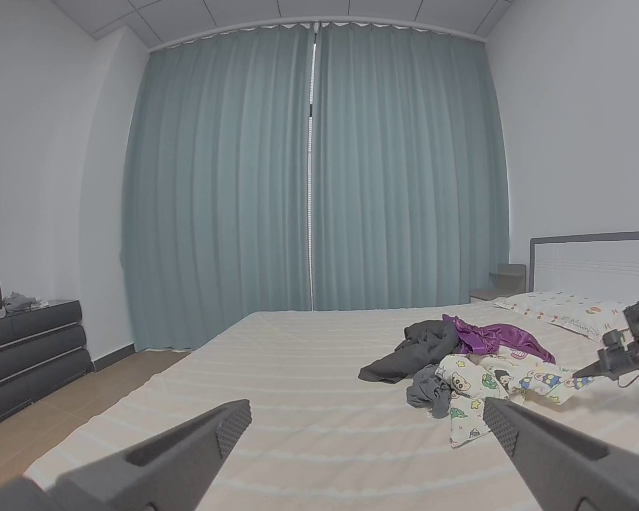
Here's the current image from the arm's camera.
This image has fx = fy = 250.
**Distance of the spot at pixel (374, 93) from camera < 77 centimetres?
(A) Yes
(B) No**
B

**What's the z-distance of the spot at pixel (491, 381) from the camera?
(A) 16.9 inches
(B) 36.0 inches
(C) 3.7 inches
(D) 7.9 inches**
A

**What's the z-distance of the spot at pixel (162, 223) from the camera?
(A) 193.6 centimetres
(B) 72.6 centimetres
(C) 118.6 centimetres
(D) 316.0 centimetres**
A

